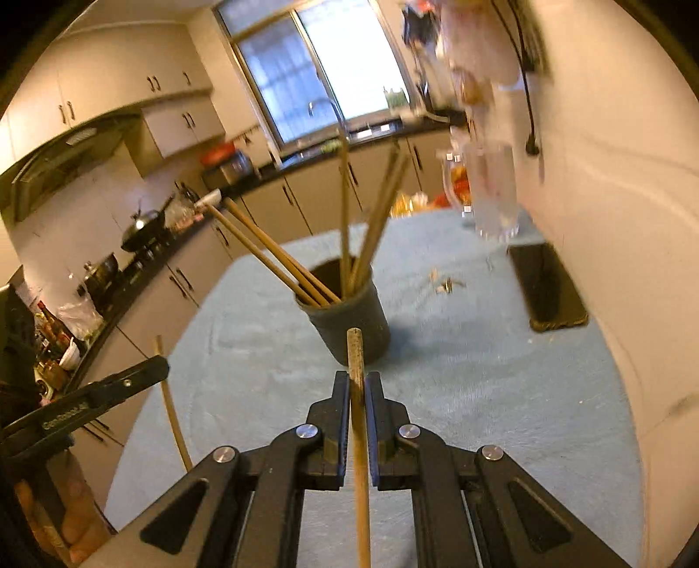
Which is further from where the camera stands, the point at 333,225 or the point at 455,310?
the point at 333,225

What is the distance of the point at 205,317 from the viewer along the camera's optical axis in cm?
50.7

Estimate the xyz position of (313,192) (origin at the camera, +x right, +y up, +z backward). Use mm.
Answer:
(-237, 679, -1450)

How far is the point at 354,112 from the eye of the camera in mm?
1581

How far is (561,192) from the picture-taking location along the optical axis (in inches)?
15.87

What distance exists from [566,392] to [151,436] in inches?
21.84

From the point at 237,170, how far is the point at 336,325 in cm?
163.4

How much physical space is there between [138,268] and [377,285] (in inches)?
48.25

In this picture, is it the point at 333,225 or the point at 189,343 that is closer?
the point at 189,343

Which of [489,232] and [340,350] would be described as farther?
[489,232]

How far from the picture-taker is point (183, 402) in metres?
0.342

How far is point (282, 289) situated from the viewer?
479 millimetres

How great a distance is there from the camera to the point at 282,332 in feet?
1.265

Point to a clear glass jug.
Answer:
(492, 192)

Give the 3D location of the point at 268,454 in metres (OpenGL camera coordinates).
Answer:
(-0.025, -0.043, -0.068)

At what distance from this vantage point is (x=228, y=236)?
1.411 metres

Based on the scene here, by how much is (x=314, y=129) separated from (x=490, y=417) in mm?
2177

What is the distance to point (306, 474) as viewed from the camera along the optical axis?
6.7 centimetres
